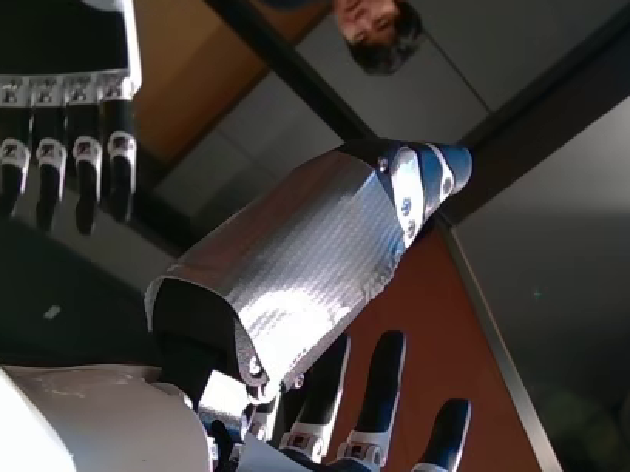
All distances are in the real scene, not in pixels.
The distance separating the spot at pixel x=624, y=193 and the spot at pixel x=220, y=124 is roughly 1.61 m.
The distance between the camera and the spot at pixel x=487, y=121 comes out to 2.50 m.
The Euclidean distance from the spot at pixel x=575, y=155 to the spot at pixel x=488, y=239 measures 0.46 m.
